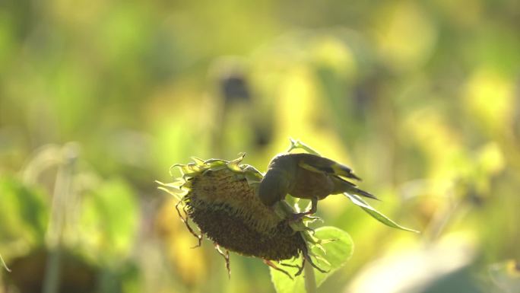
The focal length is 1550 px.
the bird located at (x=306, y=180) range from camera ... 173.8 centimetres
